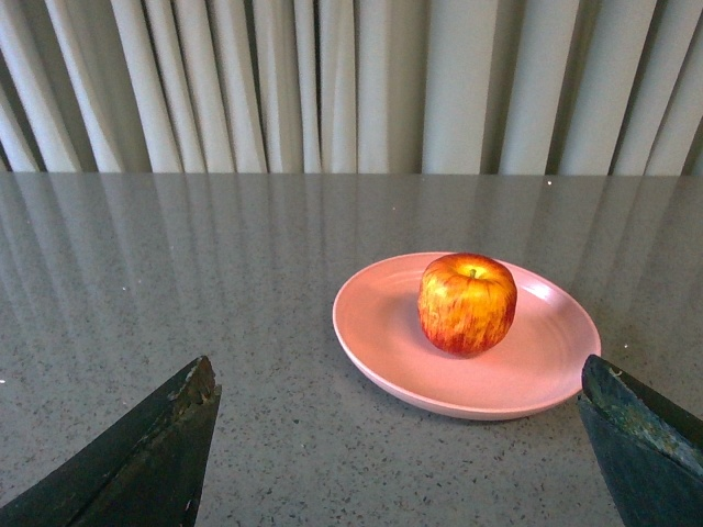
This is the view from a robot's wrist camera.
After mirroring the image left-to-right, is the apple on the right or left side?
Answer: left
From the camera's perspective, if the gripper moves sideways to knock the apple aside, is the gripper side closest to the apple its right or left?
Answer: right
